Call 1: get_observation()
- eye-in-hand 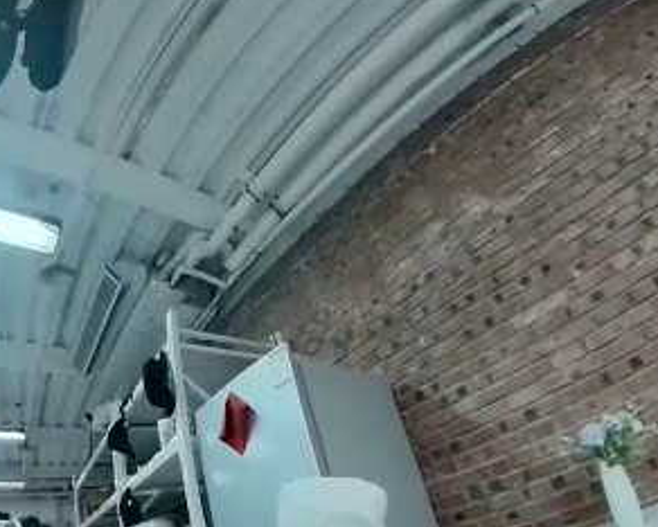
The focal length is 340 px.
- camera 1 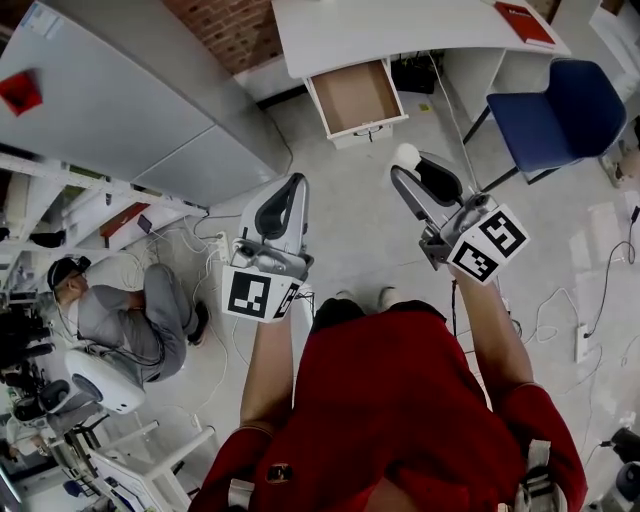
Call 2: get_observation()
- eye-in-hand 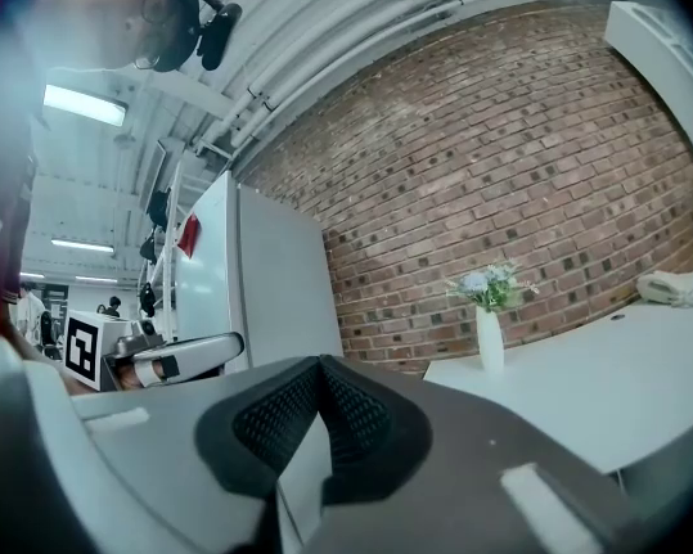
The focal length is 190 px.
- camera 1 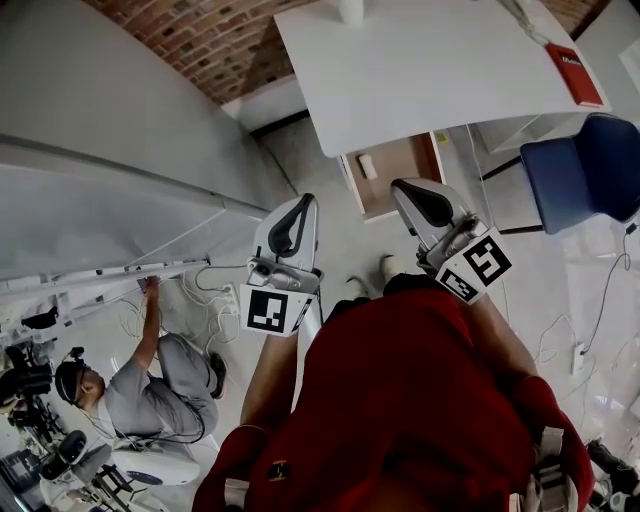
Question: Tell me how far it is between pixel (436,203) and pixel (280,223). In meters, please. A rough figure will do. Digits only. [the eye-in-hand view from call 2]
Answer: 0.65

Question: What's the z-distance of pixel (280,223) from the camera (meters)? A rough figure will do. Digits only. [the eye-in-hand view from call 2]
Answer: 0.71

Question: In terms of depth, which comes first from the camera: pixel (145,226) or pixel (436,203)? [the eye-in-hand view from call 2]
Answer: pixel (436,203)

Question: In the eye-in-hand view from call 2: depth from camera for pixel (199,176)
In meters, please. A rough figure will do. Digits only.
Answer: 1.51

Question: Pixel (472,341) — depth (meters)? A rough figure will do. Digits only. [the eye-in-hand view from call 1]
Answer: 1.15

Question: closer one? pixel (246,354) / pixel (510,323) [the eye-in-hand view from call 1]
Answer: pixel (510,323)

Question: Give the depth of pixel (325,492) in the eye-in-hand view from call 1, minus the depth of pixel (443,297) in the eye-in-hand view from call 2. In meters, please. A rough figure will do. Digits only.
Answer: -0.66

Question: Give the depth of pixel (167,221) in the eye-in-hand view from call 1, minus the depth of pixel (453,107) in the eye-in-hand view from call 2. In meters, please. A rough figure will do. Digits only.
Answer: 1.43

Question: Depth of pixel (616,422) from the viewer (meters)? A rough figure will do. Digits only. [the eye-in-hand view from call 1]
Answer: 0.60

